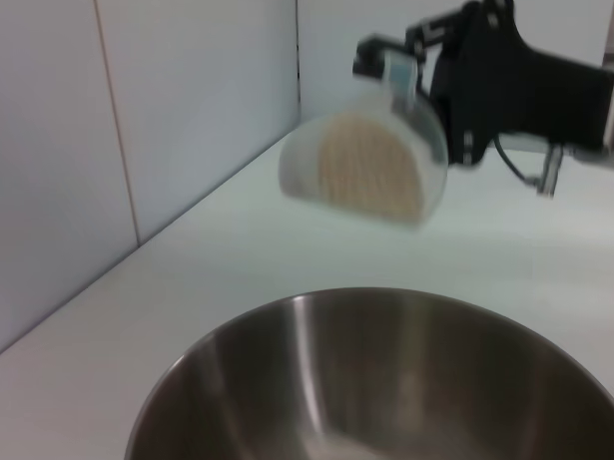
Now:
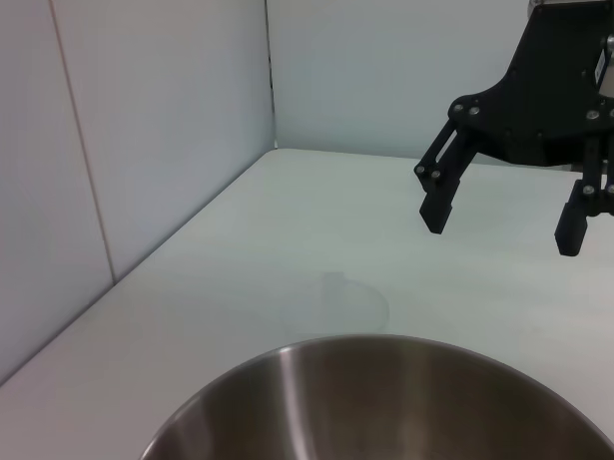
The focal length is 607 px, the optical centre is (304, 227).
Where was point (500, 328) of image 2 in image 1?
[508, 298]
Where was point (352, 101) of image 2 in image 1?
[374, 83]
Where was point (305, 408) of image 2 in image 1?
[314, 354]
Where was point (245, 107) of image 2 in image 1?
[268, 85]
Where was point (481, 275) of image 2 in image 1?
[492, 250]
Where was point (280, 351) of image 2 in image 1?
[293, 299]
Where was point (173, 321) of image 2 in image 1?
[193, 282]
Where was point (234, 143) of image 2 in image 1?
[257, 120]
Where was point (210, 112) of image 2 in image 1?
[234, 88]
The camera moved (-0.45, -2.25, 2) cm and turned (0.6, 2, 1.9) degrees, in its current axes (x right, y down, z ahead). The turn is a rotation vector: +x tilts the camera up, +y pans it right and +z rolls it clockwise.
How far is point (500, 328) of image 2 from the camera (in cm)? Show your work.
Same point in image 1: (508, 298)
Lens distortion: small
Corrected for the turn = (508, 298) rotated by (-0.6, -2, -1.9) degrees = (487, 297)
Shift in y = 297 - 328 = -31 px
Pixels from centre = 297 - 227 = 70 px
Depth = (focal length × move down - pixels from centre × move ahead) / shift = (607 × (-2.25) - 70 × 2) / (-31) = (-1365.75 - 140) / (-31) = -1505.75 / (-31) = 48.6 cm
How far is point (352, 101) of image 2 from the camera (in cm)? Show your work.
Same point in image 1: (374, 83)
Lens distortion: small
Corrected for the turn = (374, 83) rotated by (-0.6, -2, -1.9) degrees = (348, 88)
Shift in y = 88 - 101 = -13 px
Pixels from centre = 88 - 227 = -139 px
Depth = (focal length × move down - pixels from centre × move ahead) / shift = (607 × (-2.25) - (-139) × 2) / (-13) = (-1365.75 - (-278)) / (-13) = -1087.75 / (-13) = 83.7 cm
